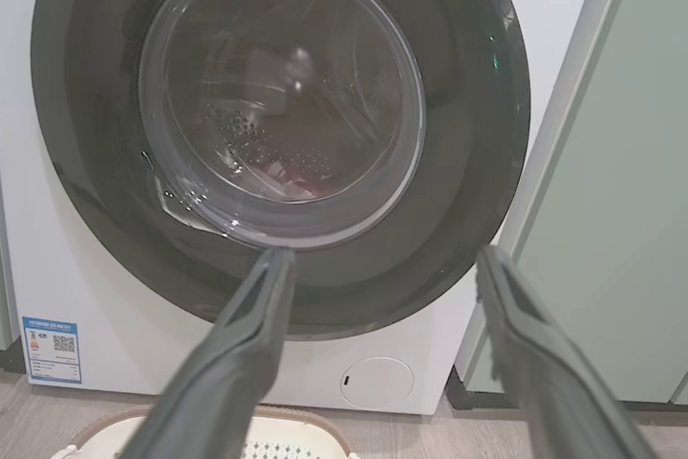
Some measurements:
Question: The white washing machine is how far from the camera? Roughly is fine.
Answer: 54 centimeters

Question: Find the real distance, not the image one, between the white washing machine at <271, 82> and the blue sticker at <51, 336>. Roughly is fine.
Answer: 45 centimeters

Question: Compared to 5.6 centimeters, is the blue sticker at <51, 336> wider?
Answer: Yes

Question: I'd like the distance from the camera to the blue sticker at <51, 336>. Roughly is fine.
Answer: 61 centimeters

